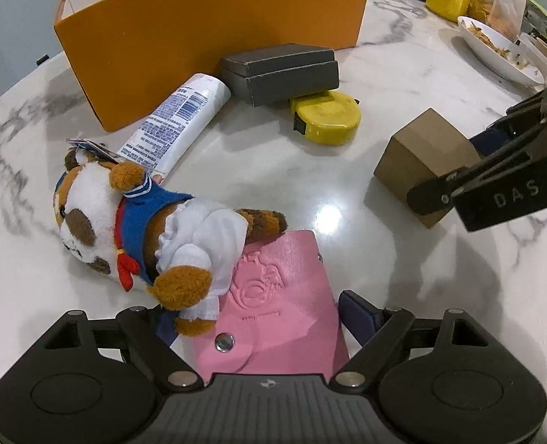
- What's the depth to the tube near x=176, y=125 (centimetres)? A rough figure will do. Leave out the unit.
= 17
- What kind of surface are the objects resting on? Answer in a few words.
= A white, marble-patterned surface
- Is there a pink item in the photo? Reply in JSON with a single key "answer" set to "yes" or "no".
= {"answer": "yes"}
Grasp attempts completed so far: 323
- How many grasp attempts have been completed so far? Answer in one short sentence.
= So far, 323 grasp attempts have been completed.
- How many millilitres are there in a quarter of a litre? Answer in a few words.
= 250 millilitres
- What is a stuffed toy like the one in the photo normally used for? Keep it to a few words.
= Playing with or cuddling
